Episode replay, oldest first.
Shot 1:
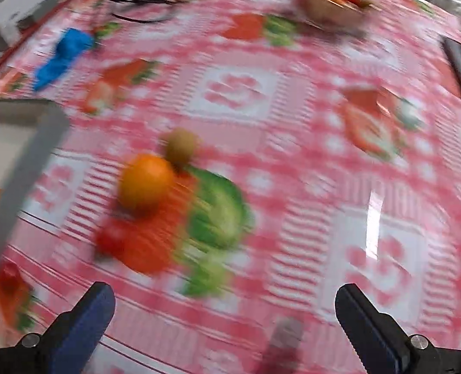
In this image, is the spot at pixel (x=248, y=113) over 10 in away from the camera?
No.
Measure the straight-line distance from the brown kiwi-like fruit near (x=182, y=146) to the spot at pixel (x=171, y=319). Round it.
About 4 in.
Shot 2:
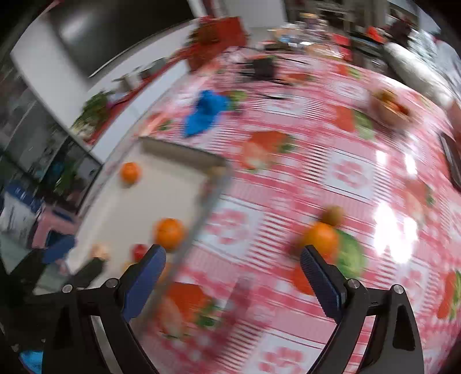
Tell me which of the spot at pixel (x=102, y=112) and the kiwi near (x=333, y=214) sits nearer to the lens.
The kiwi near (x=333, y=214).
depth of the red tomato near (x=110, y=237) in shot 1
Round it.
About 6 in.
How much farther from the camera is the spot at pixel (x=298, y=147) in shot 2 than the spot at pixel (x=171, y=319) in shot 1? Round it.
4 in.
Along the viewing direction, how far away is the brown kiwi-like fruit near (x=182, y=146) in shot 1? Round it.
About 7 in.
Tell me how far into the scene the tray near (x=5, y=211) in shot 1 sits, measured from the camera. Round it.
About 6 in.
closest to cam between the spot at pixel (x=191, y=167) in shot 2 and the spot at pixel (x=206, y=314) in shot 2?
The spot at pixel (x=206, y=314) in shot 2.
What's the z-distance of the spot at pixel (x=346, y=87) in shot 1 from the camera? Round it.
About 8 in.
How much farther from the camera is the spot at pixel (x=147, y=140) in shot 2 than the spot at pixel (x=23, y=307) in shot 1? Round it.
5 in.
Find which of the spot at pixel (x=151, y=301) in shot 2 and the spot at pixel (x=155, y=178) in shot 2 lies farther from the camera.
The spot at pixel (x=155, y=178) in shot 2.
